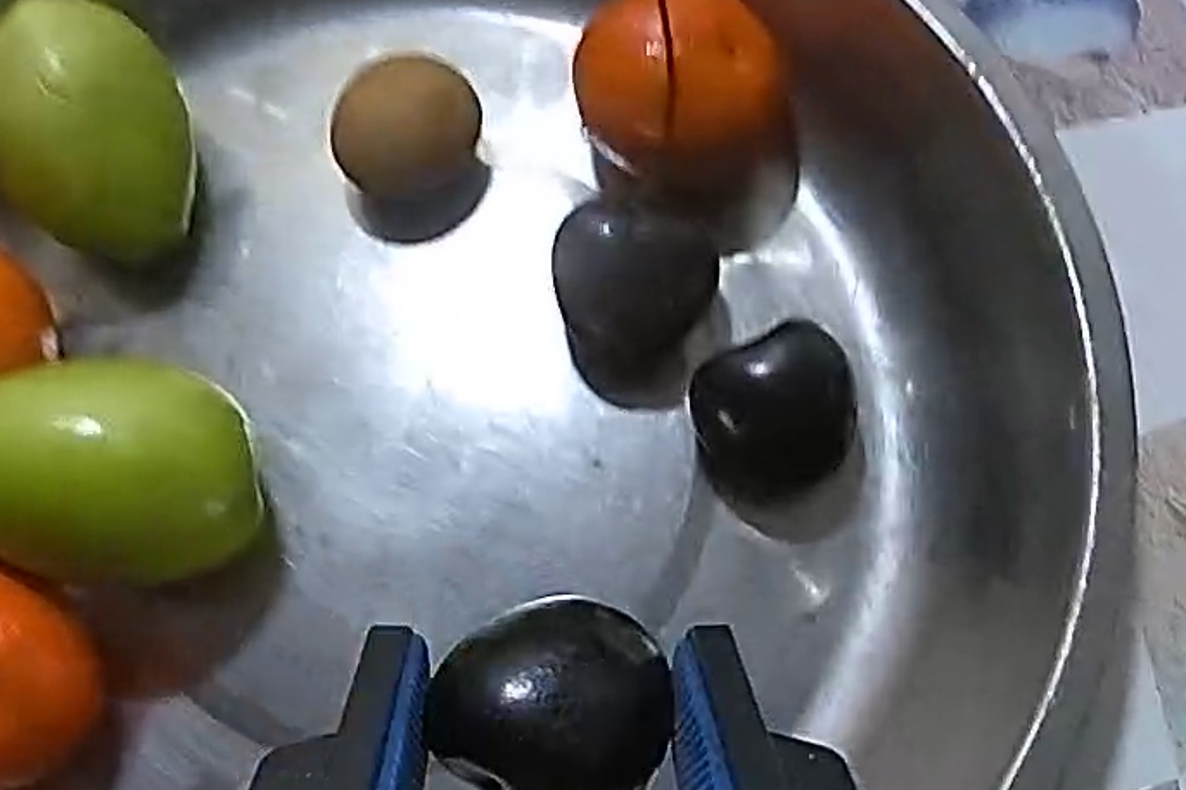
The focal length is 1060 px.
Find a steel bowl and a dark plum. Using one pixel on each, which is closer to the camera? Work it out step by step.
Steel bowl: at (1046, 306), depth ≈ 15.2 cm
Dark plum: at (548, 739), depth ≈ 11.2 cm
Comparison: 11.2 < 15.2
Answer: dark plum
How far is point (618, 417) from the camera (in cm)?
18.1
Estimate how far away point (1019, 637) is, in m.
0.142
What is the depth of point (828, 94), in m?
0.180
